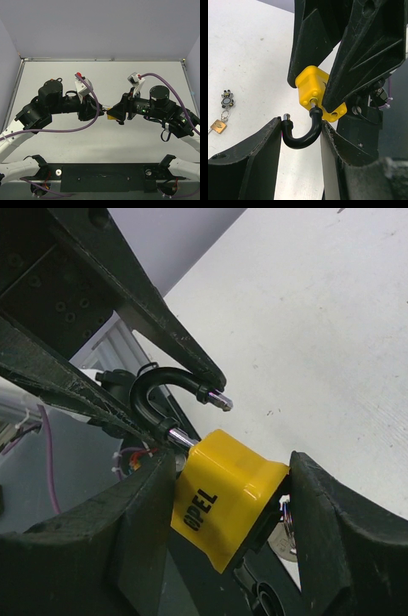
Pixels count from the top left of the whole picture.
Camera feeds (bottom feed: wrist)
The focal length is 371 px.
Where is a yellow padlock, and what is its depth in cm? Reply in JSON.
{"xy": [222, 498], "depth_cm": 13.2}
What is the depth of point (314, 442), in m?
0.49
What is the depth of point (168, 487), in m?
0.12
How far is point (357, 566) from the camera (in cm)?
6.1
